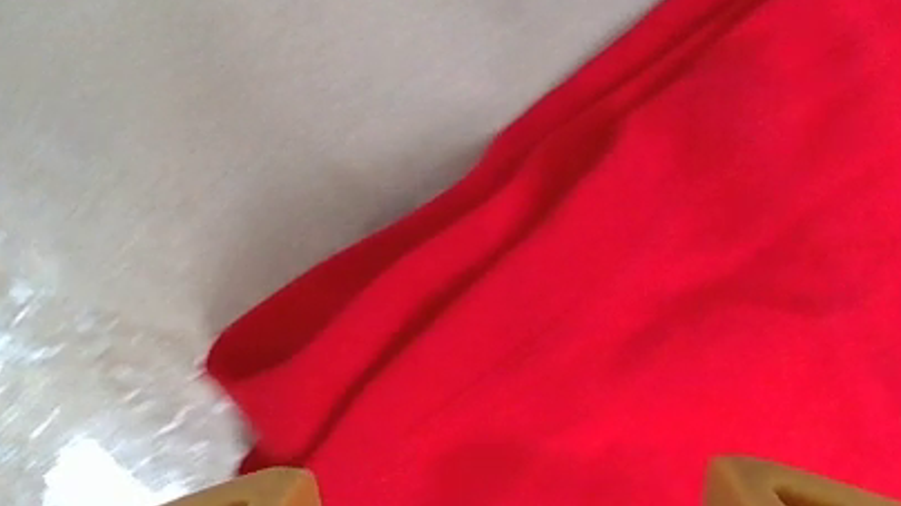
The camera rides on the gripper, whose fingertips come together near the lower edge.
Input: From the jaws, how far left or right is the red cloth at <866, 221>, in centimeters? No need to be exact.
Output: Around 7 cm to the right.
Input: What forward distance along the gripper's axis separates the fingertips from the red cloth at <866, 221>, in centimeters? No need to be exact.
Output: Estimated 7 cm.
